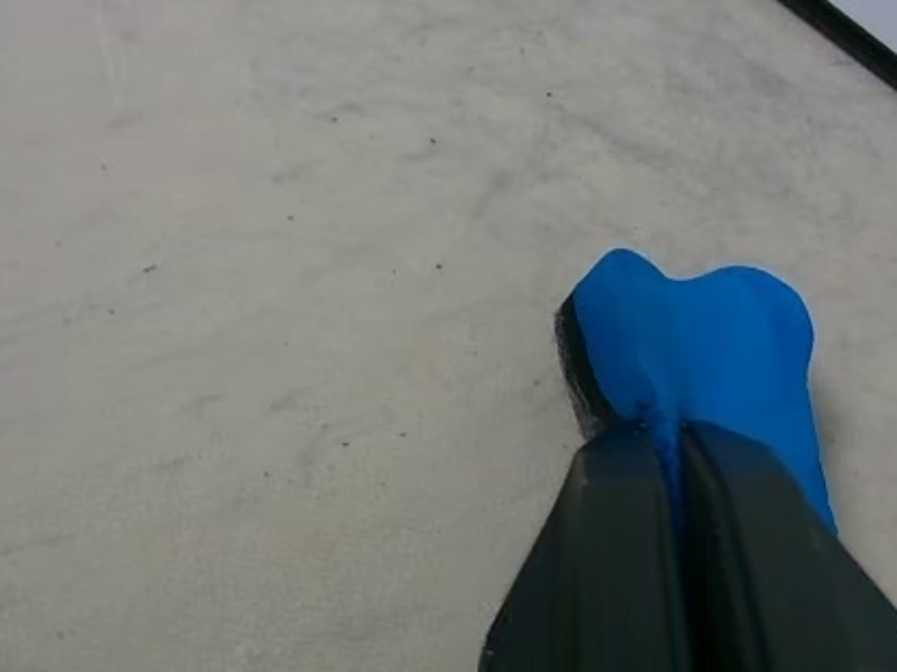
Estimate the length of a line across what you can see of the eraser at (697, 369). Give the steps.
True size ≈ 3.7 cm
Opposite edges: (556, 325), (812, 405)
Size in pixels = √((812 - 556)² + (405 - 325)²) = 268 px
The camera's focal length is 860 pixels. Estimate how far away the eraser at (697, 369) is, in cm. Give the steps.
Depth = focal length · true size / size in pixels = 860 · 3.7 / 268 = 11.9 cm
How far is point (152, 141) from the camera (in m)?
0.139
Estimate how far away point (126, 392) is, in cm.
11.3
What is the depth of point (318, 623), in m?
0.102
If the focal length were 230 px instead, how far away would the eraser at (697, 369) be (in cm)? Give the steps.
Depth = focal length · true size / size in pixels = 230 · 3.7 / 268 = 3.2 cm
